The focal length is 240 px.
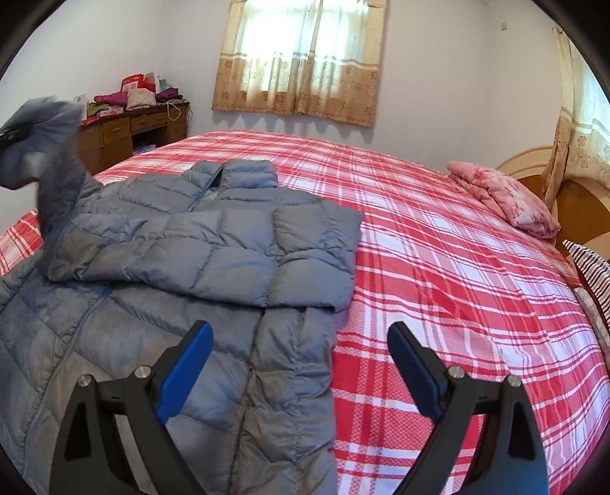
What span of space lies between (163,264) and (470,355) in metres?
0.314

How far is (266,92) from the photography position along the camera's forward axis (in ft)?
5.739

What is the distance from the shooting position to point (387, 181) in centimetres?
62.5

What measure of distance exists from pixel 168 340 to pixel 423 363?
0.573 feet

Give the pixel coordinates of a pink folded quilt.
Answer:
[503, 198]

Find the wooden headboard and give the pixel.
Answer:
[572,205]

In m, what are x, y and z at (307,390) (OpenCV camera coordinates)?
(0.007, 0.085, 0.135)

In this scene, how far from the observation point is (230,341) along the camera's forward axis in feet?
0.546

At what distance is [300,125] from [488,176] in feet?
5.641

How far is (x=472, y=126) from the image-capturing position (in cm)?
149.4

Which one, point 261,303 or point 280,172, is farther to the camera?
point 280,172

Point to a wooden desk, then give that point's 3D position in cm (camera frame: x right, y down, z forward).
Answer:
(133, 126), at (-130.1, -106.7, 130.1)

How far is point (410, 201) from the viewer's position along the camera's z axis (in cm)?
49.8

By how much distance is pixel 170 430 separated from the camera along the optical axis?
10.7 centimetres

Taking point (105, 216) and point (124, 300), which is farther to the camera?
point (105, 216)

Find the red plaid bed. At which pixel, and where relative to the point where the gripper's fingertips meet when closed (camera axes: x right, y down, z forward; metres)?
(438,266), offset (0.203, -0.027, 0.166)

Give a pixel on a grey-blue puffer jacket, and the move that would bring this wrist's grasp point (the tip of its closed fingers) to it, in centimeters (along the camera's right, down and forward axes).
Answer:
(214, 248), offset (-8.9, -4.9, 10.9)

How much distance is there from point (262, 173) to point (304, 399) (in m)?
0.373

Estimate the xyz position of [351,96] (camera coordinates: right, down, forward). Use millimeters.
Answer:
(476, -1430, 1644)

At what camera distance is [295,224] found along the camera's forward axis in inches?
10.58

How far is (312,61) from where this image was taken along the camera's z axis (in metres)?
1.493

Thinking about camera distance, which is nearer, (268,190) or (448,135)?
(268,190)

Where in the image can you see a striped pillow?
(590, 270)
